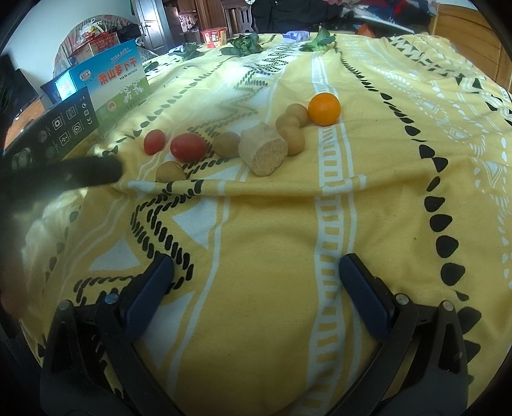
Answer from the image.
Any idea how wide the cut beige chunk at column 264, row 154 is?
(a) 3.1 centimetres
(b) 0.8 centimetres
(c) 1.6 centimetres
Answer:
(a)
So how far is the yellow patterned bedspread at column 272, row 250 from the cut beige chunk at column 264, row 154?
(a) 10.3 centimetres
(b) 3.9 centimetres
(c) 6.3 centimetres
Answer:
(c)
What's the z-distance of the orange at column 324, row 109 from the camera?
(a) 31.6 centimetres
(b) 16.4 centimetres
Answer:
(b)
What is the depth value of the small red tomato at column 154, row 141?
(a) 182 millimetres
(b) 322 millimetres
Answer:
(a)
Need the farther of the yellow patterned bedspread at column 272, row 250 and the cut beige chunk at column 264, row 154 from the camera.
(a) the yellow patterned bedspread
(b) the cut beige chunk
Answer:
(b)
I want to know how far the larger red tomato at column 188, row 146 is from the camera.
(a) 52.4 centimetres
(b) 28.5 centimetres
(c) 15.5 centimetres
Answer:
(c)
